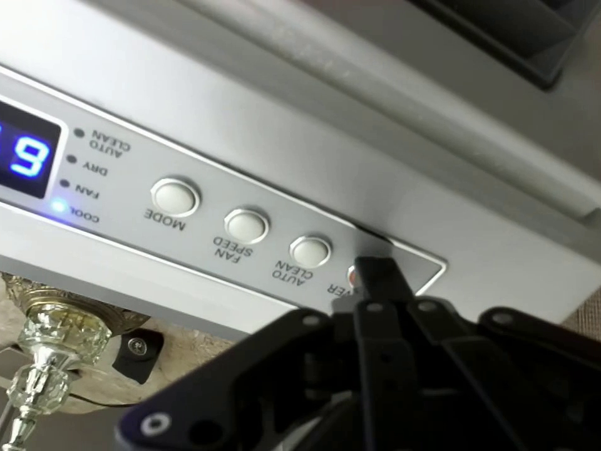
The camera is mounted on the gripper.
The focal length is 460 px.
[request] Find the depth of the lit blue display located at (x=5, y=144). No need to be exact.
[reply] 14 cm.
[request] Depth to the spot at (x=367, y=213), please. No need to be exact.
[reply] The depth is 16 cm.
[request] Tell me how far into the scene the spot at (x=478, y=71) sits, measured from the camera. No need to be exact.
[reply] It's about 15 cm away.
